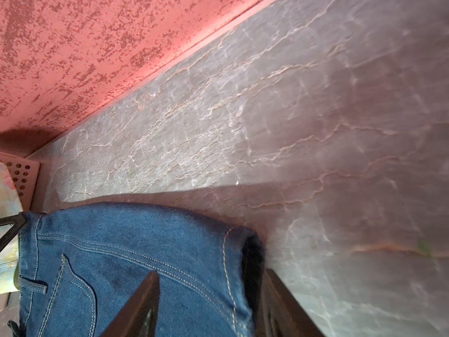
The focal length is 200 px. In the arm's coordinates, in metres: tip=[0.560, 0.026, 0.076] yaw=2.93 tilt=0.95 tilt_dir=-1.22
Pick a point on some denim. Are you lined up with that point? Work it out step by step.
Denim: pixel (91, 249)
Where the gripper would land if lowered straight down: (250, 267)
Offset right in the image ≈ -0.218 m
Offset up in the image ≈ 0.003 m
Image right, in the arm's axes = (cos(yaw), sin(yaw)) = (cos(2.93), sin(2.93)) = (-0.978, 0.210)
Image up, in the arm's axes = (-sin(yaw), cos(yaw)) = (-0.210, -0.978)
Move = offset right * image right + offset up * image up = -0.218 * (-0.978, 0.210) + 0.003 * (-0.210, -0.978) = (0.213, -0.049) m
New position = tip + move = (0.560, 0.026) + (0.213, -0.049) = (0.773, -0.023) m
Length of the move = sqrt(0.213^2 + (-0.049)^2) = 0.219 m
Lined up (within 0.02 m)? 0.219 >= 0.02, so no
